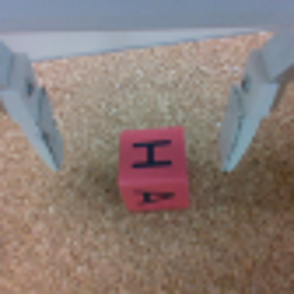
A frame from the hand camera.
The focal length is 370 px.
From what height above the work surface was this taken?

roughly 7.7 inches

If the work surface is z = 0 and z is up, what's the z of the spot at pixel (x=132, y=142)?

roughly 1.5 inches

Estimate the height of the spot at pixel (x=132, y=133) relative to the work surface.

roughly 1.5 inches

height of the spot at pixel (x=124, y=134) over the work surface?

roughly 1.5 inches

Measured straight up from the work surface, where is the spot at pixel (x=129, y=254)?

roughly 0.0 inches

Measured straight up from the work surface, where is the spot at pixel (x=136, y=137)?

roughly 1.5 inches

